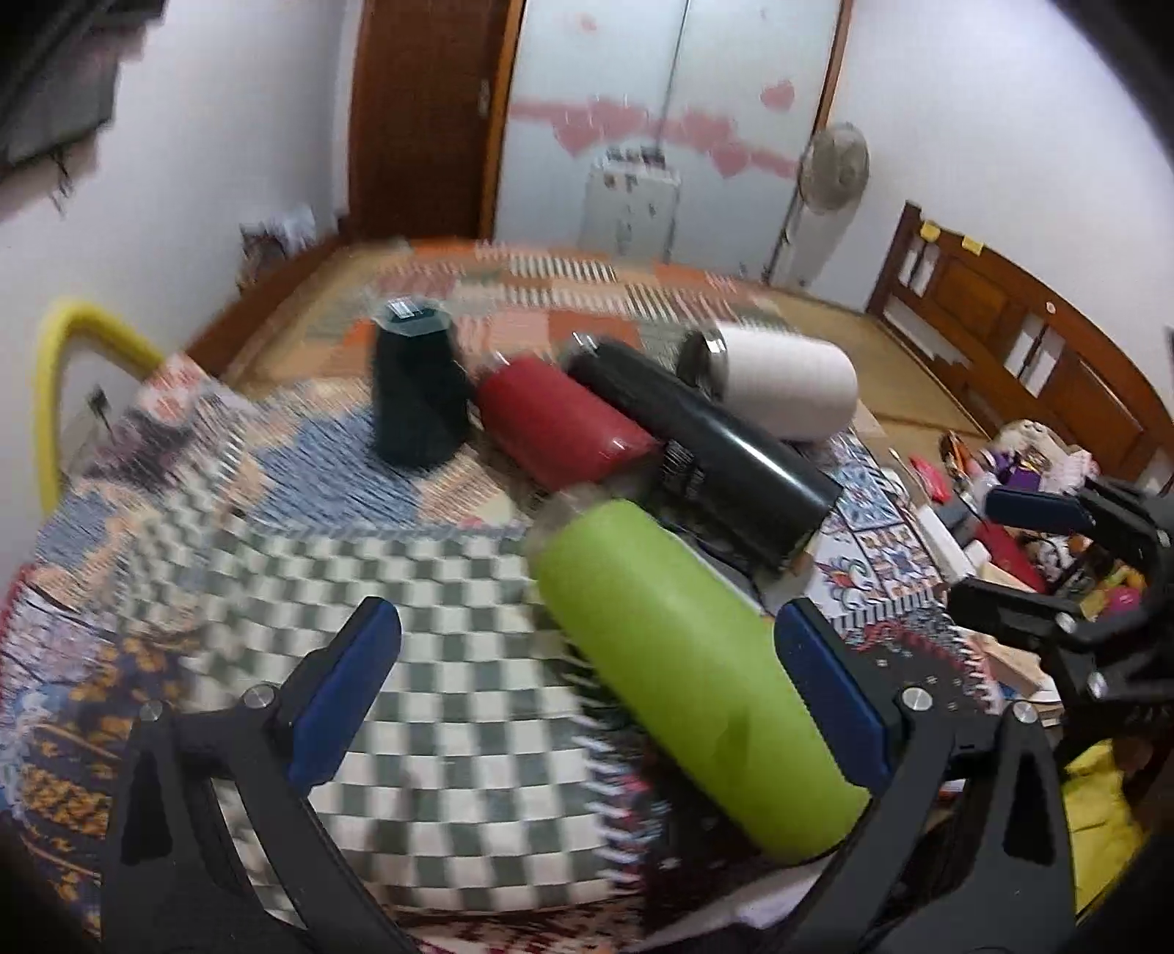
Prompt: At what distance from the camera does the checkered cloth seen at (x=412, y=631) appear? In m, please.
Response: 0.189 meters or so.

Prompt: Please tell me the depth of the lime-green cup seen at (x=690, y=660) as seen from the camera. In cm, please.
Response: Estimated at 14.2 centimeters.

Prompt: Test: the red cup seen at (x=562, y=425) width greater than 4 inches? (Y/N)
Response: N.

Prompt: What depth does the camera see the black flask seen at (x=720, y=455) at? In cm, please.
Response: It's about 23.3 centimeters away.

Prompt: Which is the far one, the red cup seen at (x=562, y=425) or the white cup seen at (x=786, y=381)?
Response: the white cup

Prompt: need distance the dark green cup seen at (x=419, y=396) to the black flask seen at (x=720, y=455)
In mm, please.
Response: About 171 millimeters, straight-line.

